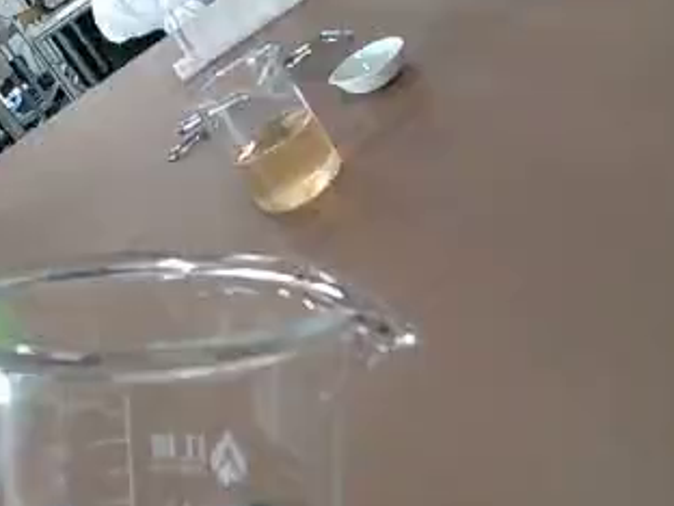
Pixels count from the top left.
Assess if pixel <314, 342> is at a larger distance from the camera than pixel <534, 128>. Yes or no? No.
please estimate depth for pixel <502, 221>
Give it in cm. About 45 centimeters.
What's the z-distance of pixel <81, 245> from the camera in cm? About 81 centimeters.
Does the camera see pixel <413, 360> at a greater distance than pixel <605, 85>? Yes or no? No.
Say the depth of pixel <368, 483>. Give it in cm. About 34 centimeters.
